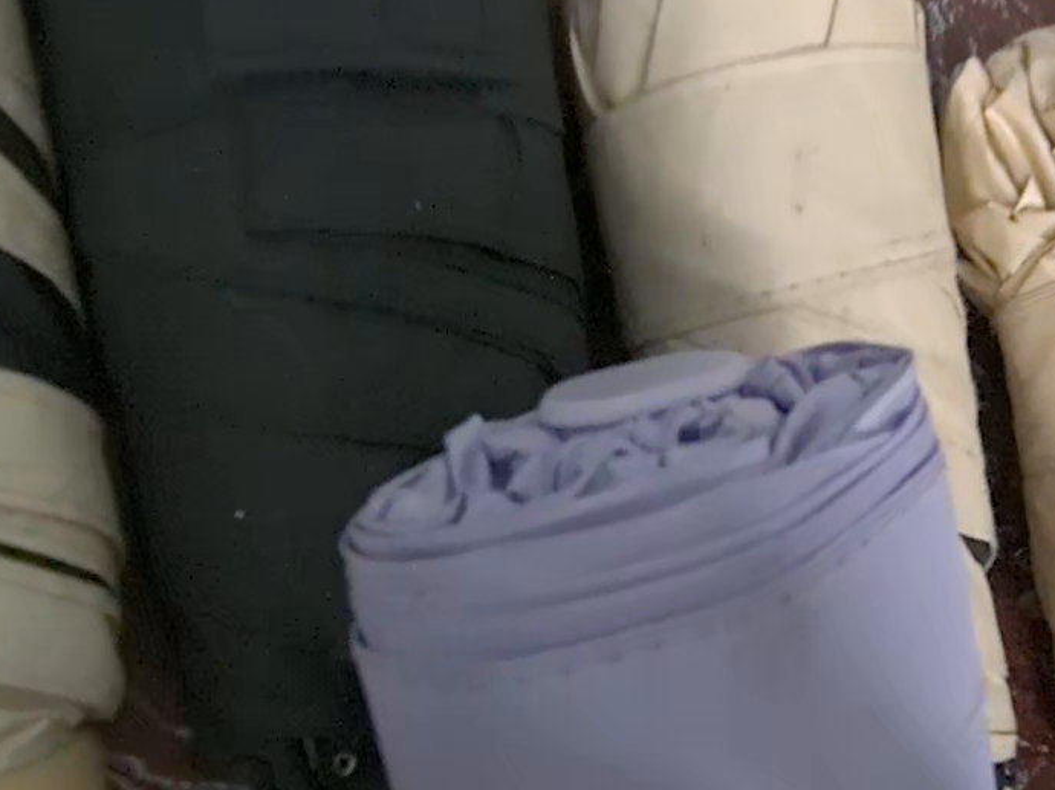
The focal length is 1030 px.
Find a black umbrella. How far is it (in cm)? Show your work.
Position in the image: (271, 138)
Endpoints: (66, 217), (561, 115)
Apparent size = sqrt((561 - 66)^2 + (217 - 115)^2) = 505 px
True size ≈ 6.1 cm
Depth = focal length * true size / apparent size = 1030 * 6.1 / 505 = 12.4 cm
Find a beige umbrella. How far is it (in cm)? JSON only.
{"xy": [763, 106], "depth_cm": 13.9}
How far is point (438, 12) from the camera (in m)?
0.120
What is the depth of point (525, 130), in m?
0.128
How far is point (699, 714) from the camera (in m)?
0.090
